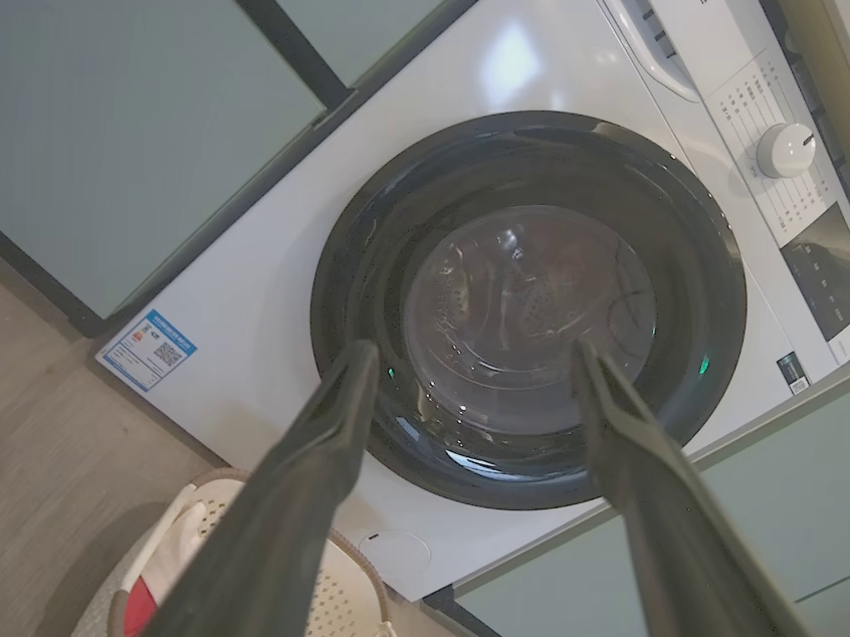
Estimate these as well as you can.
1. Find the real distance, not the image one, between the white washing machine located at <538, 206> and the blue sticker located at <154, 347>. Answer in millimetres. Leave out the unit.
494
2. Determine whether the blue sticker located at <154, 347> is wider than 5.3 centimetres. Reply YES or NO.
YES
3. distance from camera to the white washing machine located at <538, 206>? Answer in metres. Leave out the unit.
0.539
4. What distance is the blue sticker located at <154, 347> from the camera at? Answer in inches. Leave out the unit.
23.7
